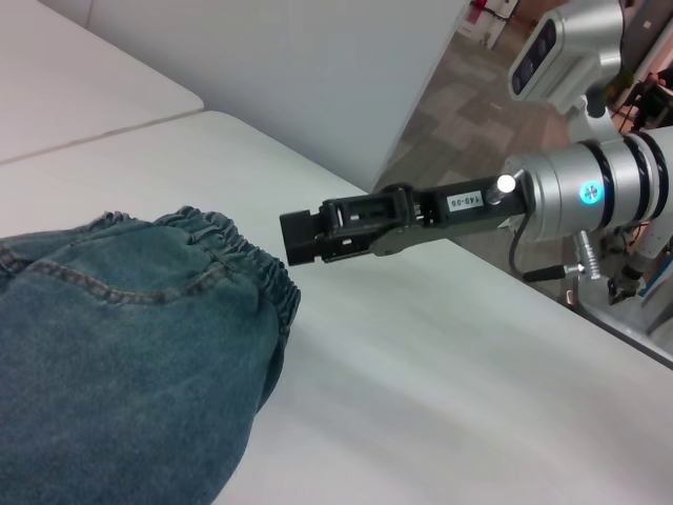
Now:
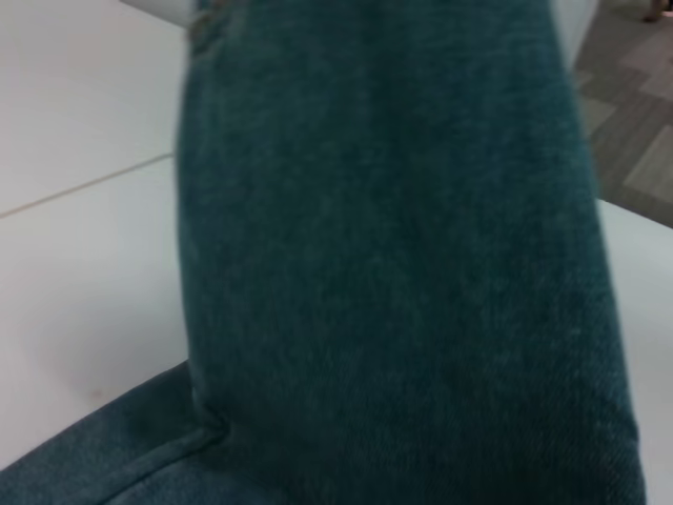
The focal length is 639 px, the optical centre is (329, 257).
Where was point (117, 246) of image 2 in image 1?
[69, 220]
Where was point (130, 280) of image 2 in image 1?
hidden
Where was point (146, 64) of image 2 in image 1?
[51, 53]
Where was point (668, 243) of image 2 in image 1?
[474, 264]
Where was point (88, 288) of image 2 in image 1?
hidden
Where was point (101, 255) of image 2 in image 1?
[57, 225]
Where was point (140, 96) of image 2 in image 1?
[53, 84]
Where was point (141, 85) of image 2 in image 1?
[51, 74]
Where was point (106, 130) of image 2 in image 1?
[31, 113]
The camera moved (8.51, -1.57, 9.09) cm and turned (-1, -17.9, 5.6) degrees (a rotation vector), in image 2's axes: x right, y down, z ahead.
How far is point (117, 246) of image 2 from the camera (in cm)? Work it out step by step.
Match in image 1: (69, 220)
Lens distortion: small
Without the rotation = (69, 220) rotated by (1, 17.9, -5.6) degrees = (279, 226)
Parallax in x = 279 − 117 = 162 px
Pixels from centre = 279 − 329 = -50 px
Depth = (focal length × move right − pixels from centre × move ahead) / parallax = (639 × 8.51 − (-50) × 9.09) / 162 = (5437.89 − (-454.5)) / 162 = 5892.39 / 162 = 36.4 cm
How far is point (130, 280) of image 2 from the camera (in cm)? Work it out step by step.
Match in image 1: hidden, so can't triangulate
Depth ≈ 33.9 cm
